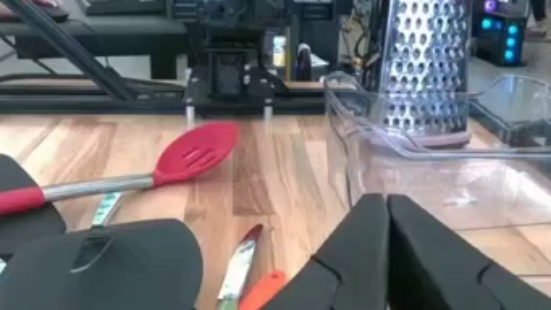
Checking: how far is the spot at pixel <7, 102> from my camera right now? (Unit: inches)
Around 29 inches.

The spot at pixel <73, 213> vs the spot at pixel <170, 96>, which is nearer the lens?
The spot at pixel <73, 213>.

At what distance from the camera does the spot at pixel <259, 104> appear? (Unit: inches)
Around 29 inches.

